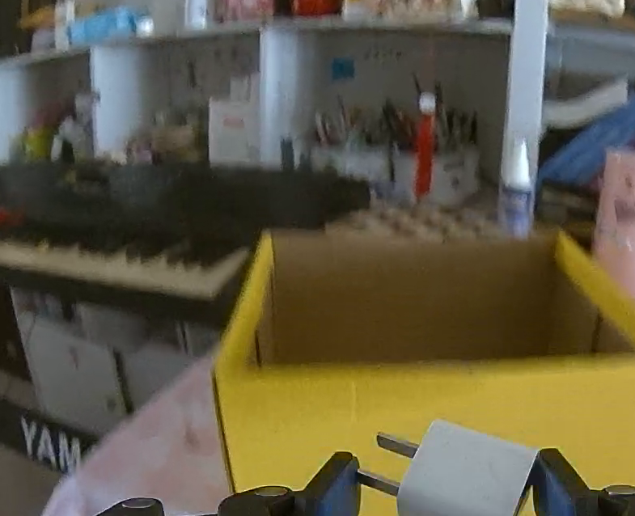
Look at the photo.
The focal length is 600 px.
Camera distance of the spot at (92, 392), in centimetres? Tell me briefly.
The depth of the spot at (92, 392) is 131.8 centimeters.

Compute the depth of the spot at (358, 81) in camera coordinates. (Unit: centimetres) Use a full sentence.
The distance between the camera and the spot at (358, 81) comes out to 109.6 centimeters.

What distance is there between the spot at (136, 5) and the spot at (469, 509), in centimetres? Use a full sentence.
Between the spot at (136, 5) and the spot at (469, 509), the distance is 132.9 centimeters.

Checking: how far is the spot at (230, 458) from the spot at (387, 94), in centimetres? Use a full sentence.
The spot at (230, 458) and the spot at (387, 94) are 89.9 centimeters apart.

